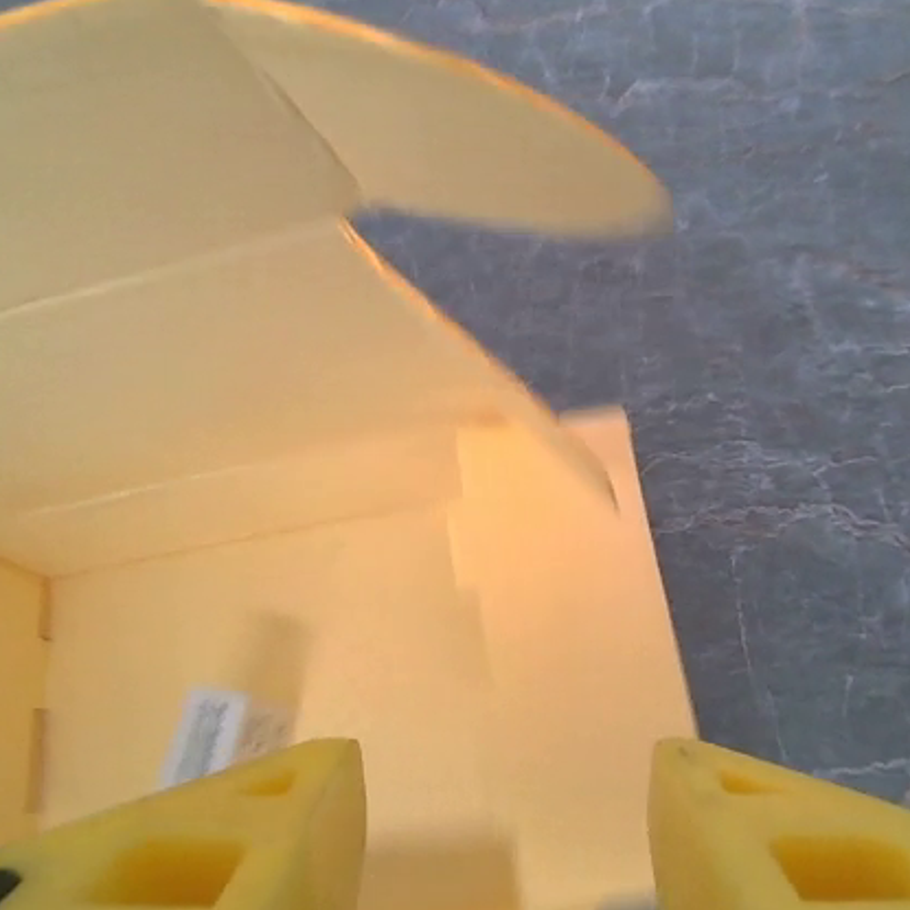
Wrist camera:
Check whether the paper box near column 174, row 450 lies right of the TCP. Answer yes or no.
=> no
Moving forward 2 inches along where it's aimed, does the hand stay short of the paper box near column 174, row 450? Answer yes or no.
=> yes
